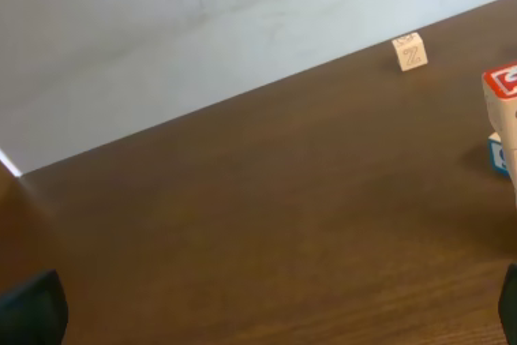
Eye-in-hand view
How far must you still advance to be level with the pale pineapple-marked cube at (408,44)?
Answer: 16.6 in.
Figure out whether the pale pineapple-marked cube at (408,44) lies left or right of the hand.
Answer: Right.
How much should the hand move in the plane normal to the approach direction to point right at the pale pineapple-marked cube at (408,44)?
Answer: Right by 5.4 in, then down by 2.3 in.
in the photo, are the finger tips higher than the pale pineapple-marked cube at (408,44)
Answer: No.
